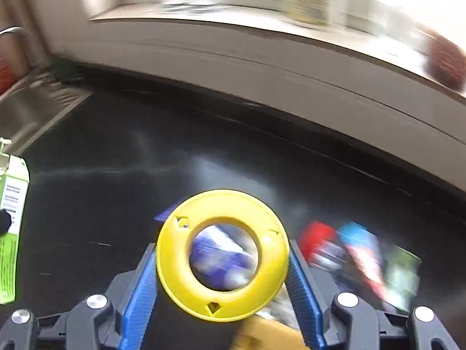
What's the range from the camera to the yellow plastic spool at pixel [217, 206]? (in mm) 122 mm
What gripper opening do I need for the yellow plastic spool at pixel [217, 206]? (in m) 0.057 m
